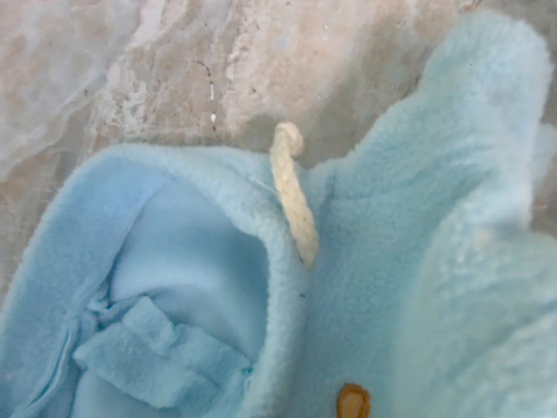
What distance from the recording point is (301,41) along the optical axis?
5.86 inches

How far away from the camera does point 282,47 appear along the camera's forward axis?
15.0cm

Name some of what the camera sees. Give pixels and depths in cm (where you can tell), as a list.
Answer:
- cream drawstring (293, 192): 10.7 cm
- hood (144, 353): 12.8 cm
- light blue fleece hoodie (355, 290)

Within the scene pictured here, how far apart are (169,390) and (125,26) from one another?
4.62 inches

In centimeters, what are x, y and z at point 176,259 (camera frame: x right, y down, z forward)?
(-3.0, 1.6, 13.2)

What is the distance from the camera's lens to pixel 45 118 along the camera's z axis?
0.534 ft

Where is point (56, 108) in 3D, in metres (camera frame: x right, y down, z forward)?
(-0.073, -0.030, 0.163)

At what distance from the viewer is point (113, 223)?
0.135 meters

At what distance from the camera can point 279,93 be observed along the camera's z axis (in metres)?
0.147

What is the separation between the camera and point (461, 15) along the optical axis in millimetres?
139

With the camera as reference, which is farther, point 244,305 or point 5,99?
point 5,99

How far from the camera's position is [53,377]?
127 mm

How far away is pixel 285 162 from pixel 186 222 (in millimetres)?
38

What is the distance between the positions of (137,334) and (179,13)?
10.4 cm

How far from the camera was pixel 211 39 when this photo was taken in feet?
0.512

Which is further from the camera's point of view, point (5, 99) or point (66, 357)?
point (5, 99)

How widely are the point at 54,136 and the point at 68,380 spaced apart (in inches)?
3.07

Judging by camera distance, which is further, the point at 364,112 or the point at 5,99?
the point at 5,99
